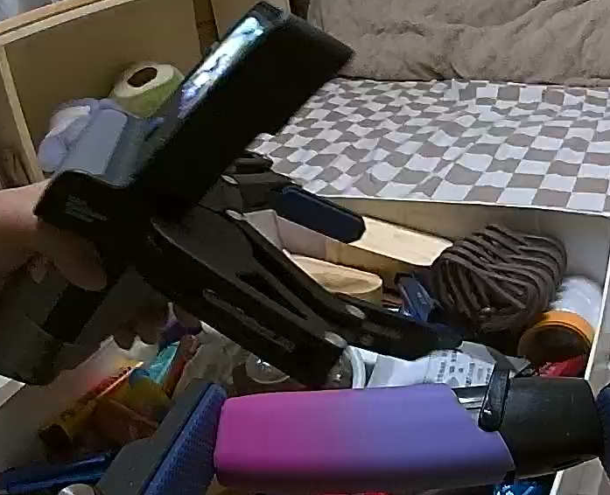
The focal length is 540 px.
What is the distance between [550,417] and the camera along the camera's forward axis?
0.315 ft

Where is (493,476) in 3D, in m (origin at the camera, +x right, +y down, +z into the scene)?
(0.035, 0.045, 0.094)

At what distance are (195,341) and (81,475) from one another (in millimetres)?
107

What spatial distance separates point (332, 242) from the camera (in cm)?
35.8

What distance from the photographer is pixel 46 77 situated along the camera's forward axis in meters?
0.992

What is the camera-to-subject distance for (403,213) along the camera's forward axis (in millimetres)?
363

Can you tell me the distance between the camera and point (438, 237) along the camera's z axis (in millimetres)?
351

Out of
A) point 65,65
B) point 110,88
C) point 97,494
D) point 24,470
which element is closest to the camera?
point 97,494

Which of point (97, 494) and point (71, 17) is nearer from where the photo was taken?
point (97, 494)

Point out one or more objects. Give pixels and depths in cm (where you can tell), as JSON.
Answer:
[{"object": "black cap", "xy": [557, 423], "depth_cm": 9.5}, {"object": "white box", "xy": [593, 331]}]

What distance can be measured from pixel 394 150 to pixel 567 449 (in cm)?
68.3

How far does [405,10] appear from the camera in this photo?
1.036 metres

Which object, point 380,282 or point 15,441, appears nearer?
point 15,441

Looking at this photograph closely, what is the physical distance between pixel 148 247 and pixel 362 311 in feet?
0.271

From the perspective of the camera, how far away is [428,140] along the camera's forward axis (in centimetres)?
75.4

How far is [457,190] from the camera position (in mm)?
611

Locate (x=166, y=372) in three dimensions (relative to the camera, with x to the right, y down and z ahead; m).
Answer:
(-0.084, 0.073, 0.308)

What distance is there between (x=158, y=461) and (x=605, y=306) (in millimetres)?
214
